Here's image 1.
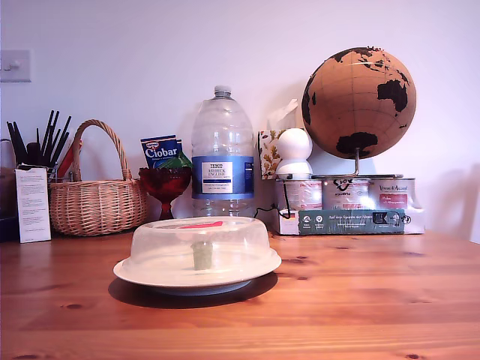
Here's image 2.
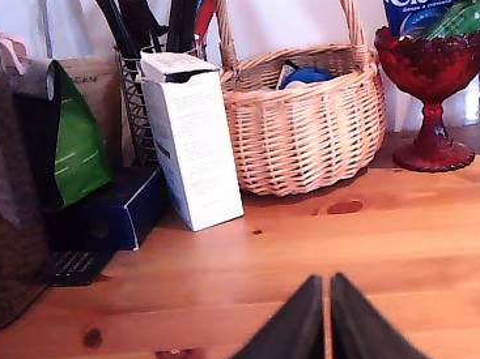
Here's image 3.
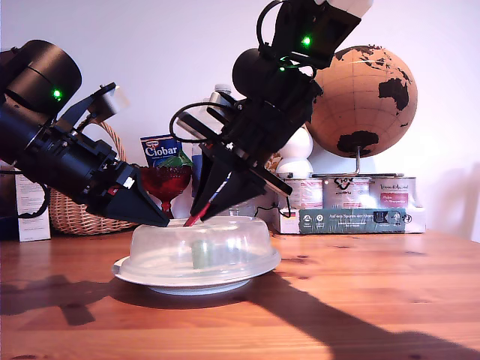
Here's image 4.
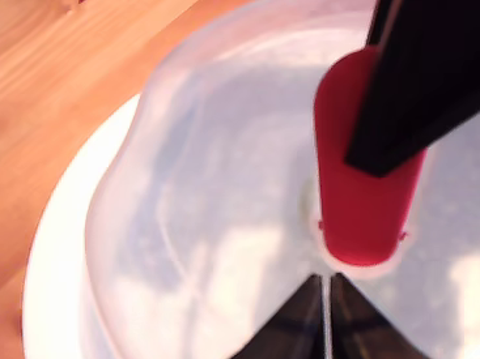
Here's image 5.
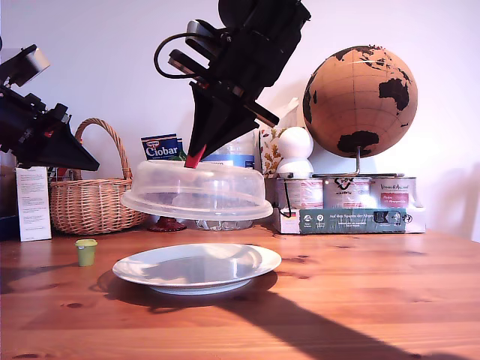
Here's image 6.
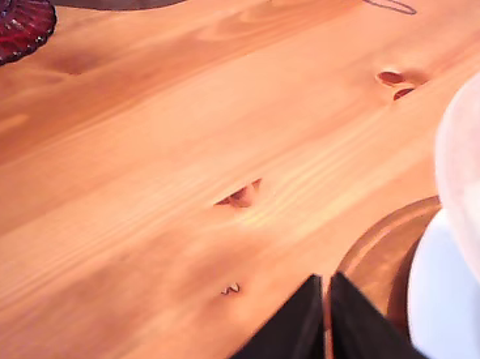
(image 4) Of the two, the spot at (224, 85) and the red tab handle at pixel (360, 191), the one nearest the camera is the red tab handle at pixel (360, 191).
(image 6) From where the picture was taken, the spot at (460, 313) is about 10.4 inches away.
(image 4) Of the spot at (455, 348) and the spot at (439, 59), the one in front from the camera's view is the spot at (439, 59).
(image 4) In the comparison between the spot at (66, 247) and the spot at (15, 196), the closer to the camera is the spot at (66, 247).
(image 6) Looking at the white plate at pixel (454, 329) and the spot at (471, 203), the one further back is the white plate at pixel (454, 329).
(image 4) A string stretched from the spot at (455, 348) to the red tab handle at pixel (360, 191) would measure 2.4 inches.
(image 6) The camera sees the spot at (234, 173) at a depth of 13.5 inches.
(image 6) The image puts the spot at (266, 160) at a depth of 13.7 inches.
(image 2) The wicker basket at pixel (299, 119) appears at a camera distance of 20.4 inches.
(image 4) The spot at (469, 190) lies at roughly 7.8 inches from the camera.
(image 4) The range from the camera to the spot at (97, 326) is 7.7 inches.
